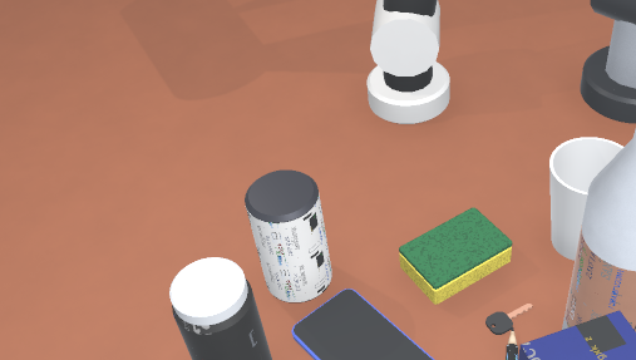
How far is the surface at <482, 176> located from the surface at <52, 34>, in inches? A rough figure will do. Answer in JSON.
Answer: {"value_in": 27}
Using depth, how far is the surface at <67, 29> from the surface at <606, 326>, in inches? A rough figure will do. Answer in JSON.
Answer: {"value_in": 37}
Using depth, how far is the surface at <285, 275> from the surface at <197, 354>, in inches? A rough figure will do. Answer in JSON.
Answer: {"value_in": 5}
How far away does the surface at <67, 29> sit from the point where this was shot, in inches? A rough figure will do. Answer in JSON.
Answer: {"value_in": 46}
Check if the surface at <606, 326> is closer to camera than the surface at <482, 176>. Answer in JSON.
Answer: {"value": true}
